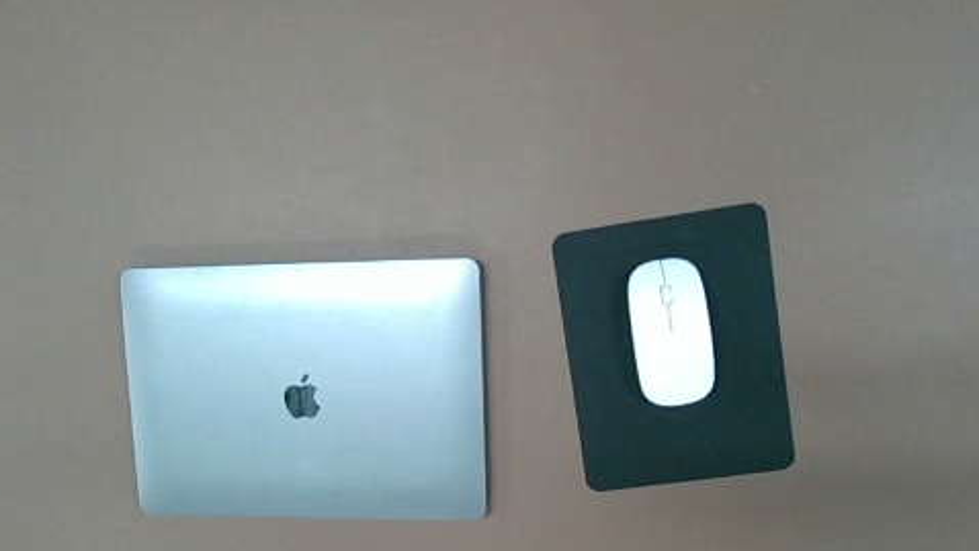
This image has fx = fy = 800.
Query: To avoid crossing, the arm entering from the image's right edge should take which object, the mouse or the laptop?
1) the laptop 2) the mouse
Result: 2) the mouse
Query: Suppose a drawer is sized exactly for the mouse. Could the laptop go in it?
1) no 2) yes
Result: 1) no
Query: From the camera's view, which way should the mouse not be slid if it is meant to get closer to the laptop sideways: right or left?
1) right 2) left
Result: 1) right
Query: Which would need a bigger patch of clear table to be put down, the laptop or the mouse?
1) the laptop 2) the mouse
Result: 1) the laptop
